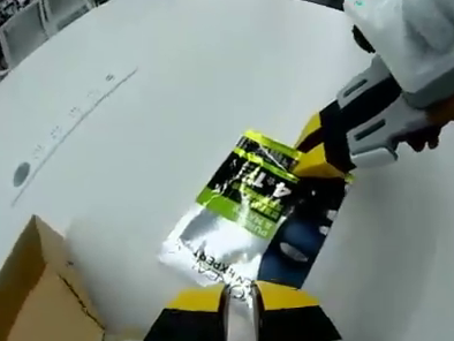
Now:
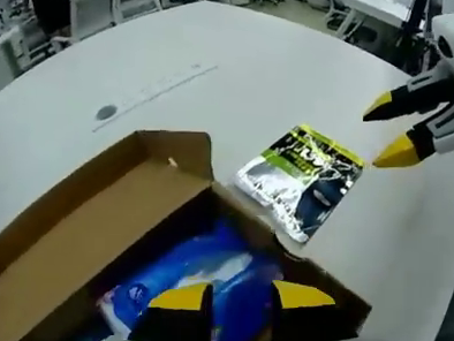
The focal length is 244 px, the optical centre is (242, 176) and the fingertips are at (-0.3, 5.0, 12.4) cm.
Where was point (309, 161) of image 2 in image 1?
[267, 194]
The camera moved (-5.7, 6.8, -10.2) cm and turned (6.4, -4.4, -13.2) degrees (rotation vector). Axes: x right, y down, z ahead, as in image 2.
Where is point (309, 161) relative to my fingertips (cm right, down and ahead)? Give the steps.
Same point in image 1: (267, 194)
Lens distortion: small
With the camera's turn undone = (267, 194) rotated by (-6.4, 4.4, 13.2) degrees = (278, 229)
Parallax in y = 229 − 161 = 68 px
Pixels from centre = 229 − 176 = 53 px
Depth = (focal length × move down − pixels from centre × move ahead) / parallax = (244 × 6.8 − 53 × (-10.2)) / 68 = (1659.2 − (-540.6)) / 68 = 2199.8 / 68 = 32.4 cm
Right of the camera ≈ 9.1 cm
Down from the camera ≈ -2.0 cm
From the fingertips = (right, down, depth) − fingertips = (9.1, -2.0, 32.4) − (-0.3, 5.0, 12.4) = (9.4, -7.0, 20.0) cm
Would the fingertips close on that exact spot? no
